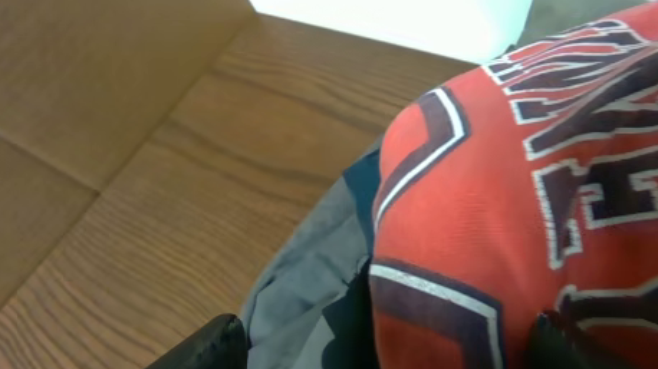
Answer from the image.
**Up or down relative to the camera picture to get the arm pointing at the T-shirt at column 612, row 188?**
Up

**how far ahead along the gripper direction is the T-shirt**
2.4 cm

**Does the end effector have to travel left to line up with the T-shirt? Yes or no?**
No

